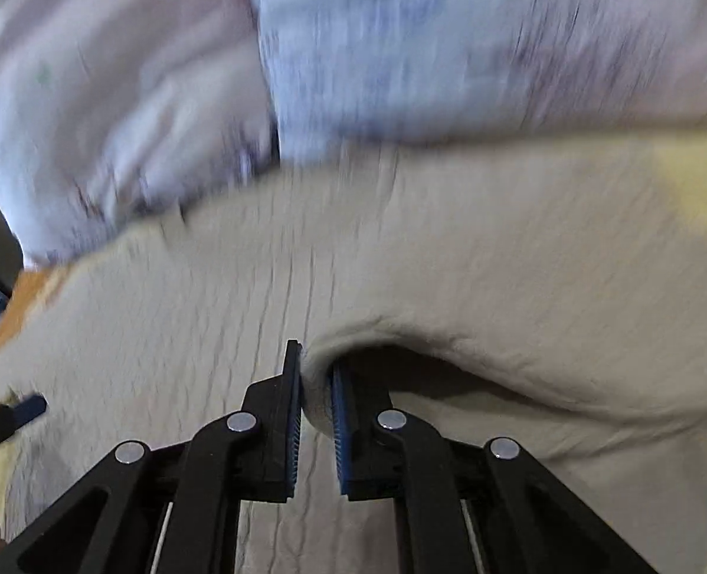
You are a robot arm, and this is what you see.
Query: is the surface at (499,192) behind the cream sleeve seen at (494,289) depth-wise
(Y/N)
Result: Y
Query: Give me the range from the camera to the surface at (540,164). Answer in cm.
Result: 17.9
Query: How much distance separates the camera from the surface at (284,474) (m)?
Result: 0.067
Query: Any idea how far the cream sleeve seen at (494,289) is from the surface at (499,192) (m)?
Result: 0.071
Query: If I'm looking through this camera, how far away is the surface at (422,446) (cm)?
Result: 6.9
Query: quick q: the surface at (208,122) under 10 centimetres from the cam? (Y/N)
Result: N
